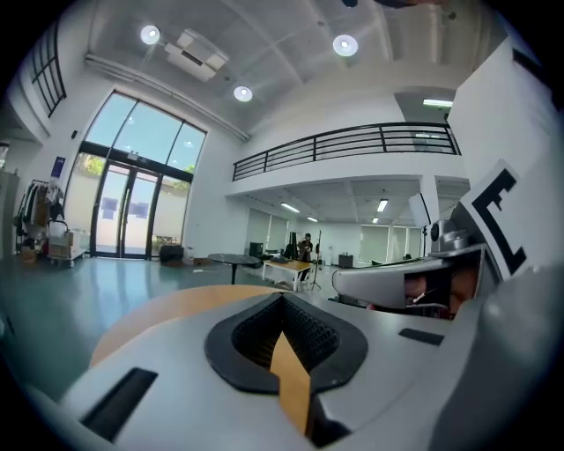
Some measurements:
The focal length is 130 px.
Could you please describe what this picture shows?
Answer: The picture shows a spacious indoor area with white walls, an upper level with a railing, several tables and a clothes rack, seen from behind a gripper with black fingertips.
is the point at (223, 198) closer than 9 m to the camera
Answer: Yes.
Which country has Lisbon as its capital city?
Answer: Portugal
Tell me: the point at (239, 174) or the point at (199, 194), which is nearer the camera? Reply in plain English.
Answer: the point at (199, 194)
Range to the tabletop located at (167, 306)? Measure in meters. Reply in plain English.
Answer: 0.43 m or so.
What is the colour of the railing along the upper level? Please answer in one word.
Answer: Black
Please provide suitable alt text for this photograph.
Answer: A wide-angle view from a gripper shows a bright, high-ceilinged room with a balcony and tall glass doors.
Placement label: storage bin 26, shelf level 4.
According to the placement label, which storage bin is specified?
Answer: The label specifies storage bin 26.
